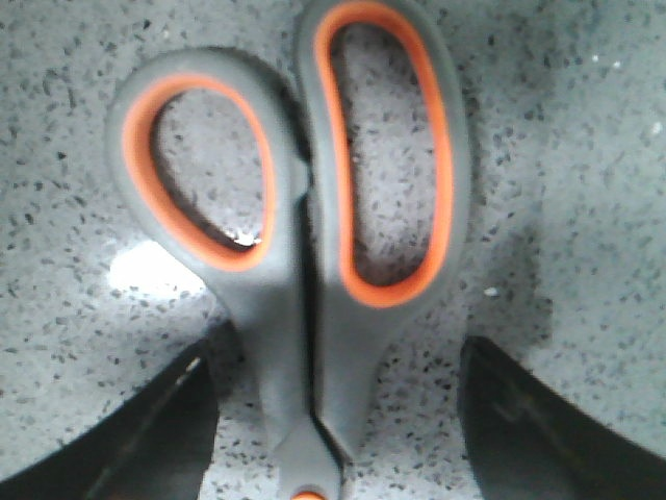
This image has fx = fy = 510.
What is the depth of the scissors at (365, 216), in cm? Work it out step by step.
Physical span ~ 6.3 cm
Endpoints: (216, 294), (469, 162)
Span in pixels = sqrt((469 - 216)**2 + (294 - 162)**2) = 285 px
Depth = focal length * physical span / span in pixels = 510 * 6.3 / 285 = 11.3 cm
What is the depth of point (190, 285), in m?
0.126
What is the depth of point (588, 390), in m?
0.129
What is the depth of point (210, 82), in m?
0.108
